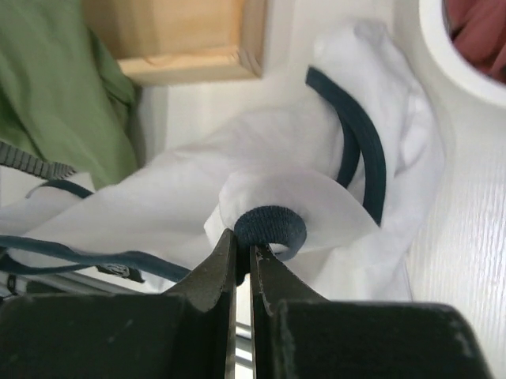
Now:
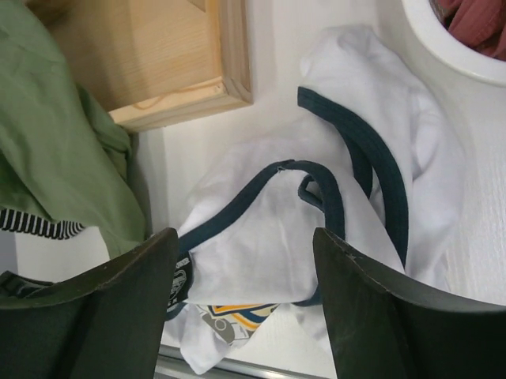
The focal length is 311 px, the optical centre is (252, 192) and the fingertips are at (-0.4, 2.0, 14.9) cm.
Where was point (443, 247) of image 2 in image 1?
[410, 238]
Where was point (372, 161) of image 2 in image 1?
[362, 147]
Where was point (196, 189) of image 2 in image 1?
[195, 145]
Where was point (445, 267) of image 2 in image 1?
[407, 254]
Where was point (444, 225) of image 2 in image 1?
[415, 220]
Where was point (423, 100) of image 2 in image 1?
[419, 102]
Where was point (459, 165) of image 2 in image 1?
[438, 168]
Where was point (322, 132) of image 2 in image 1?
[322, 112]
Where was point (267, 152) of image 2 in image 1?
[268, 123]
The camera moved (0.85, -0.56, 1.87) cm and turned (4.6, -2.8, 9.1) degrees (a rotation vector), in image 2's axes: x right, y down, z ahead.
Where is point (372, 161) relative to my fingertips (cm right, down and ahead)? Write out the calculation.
Match in image 1: (362, 147)
Lens distortion: small
With the camera's turn undone = (362, 147) rotated by (-4.6, 2.8, -9.1) degrees = (371, 153)
Parallax in y = 153 - 161 = -8 px, too small to triangulate
Estimated depth ≈ 22.8 cm
Right of the camera = (x - centre x) · depth / focal length = (372 - 252) · 22.8 / 311 = 8.8 cm
Down from the camera = (y - centre y) · depth / focal length = (161 - 192) · 22.8 / 311 = -2.3 cm
Offset = (right, down, depth) - fingertips = (8.8, -2.3, 22.8) - (-0.4, 2.0, 14.9) = (9.2, -4.3, 7.9) cm
Between the fingers? no
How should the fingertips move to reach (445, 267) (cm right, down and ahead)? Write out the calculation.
Match in image 1: (407, 254)
Lens distortion: small
With the camera's turn undone = (407, 254) rotated by (-4.6, 2.8, -9.1) degrees = (440, 254)
Parallax in y = 254 - 267 = -13 px
Pixels from centre = 254 - 192 = 62 px
Depth = (focal length · move down - pixels from centre · move ahead) / parallax = (311 · (-0.56) - 62 · 1.87) / (-13) = (-174.16 - 115.94) / (-13) = -290.1 / (-13) = 22.3 cm
Right of the camera ≈ 14.0 cm
Down from the camera ≈ 5.5 cm
Offset = (right, down, depth) - fingertips = (14.0, 5.5, 22.3) - (-0.4, 2.0, 14.9) = (14.4, 3.5, 7.4) cm
Between the fingers? no
